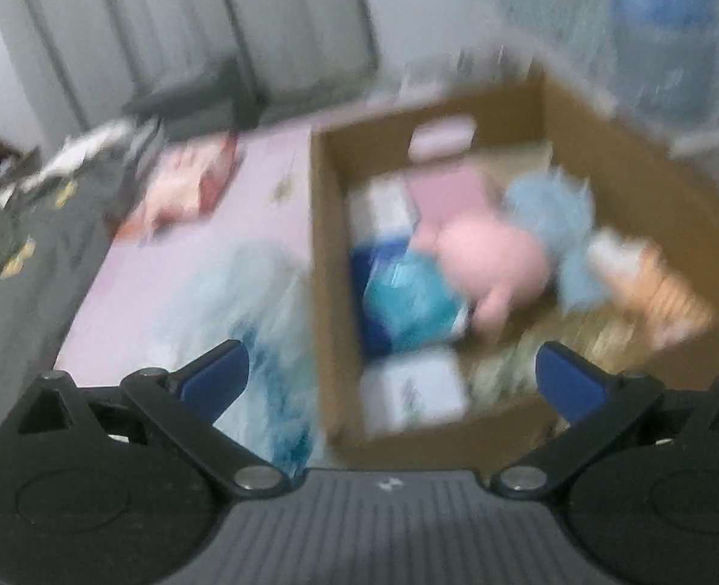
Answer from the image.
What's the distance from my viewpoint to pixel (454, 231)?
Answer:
About 371 mm.
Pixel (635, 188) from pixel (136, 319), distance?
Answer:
About 561 mm.
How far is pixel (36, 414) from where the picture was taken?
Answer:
About 66 mm.
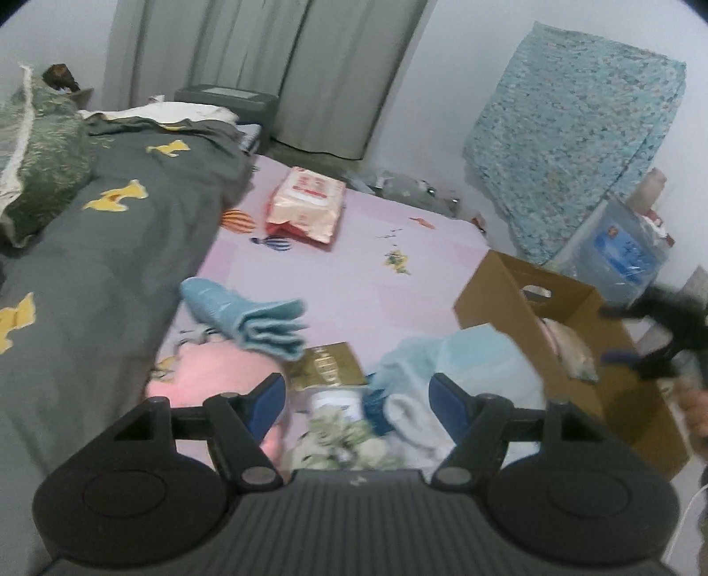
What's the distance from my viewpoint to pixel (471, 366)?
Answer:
About 272 mm.
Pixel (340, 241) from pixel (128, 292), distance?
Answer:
About 353 mm.
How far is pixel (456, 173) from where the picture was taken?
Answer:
About 2134 mm.
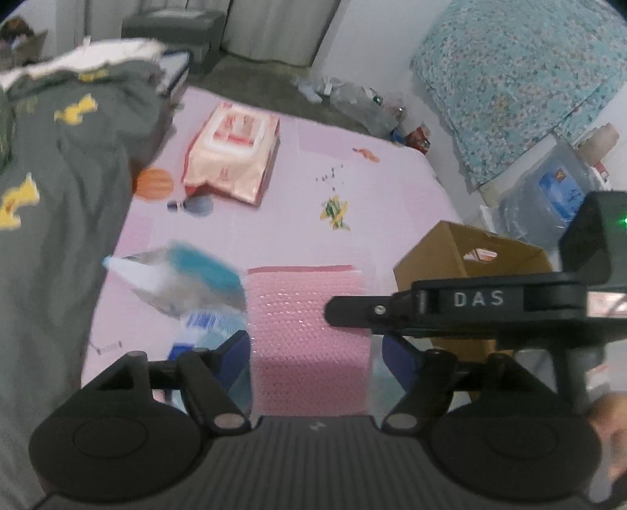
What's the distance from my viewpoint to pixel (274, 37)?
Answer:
About 1638 mm.
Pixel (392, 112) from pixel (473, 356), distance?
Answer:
About 1804 mm.
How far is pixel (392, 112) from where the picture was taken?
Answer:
About 1664 mm.
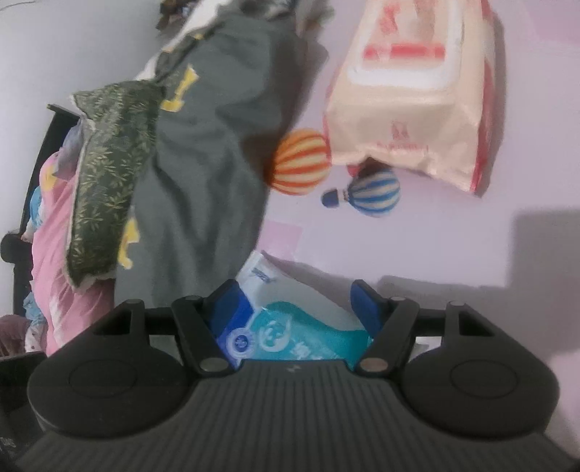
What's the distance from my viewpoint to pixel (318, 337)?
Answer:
About 124 mm.
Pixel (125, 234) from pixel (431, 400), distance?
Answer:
About 303 mm.
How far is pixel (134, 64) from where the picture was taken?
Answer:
About 1772 mm.
